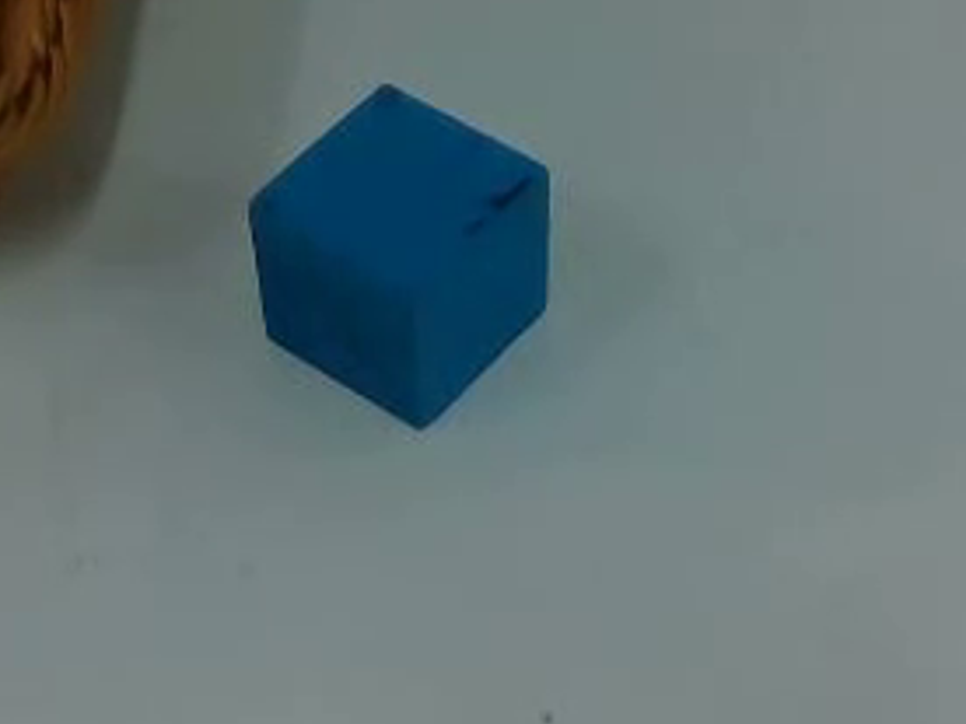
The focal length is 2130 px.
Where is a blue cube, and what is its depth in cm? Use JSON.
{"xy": [404, 250], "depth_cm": 46.8}
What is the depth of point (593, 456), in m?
0.490
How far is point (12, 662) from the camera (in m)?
0.464
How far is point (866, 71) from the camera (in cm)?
56.6
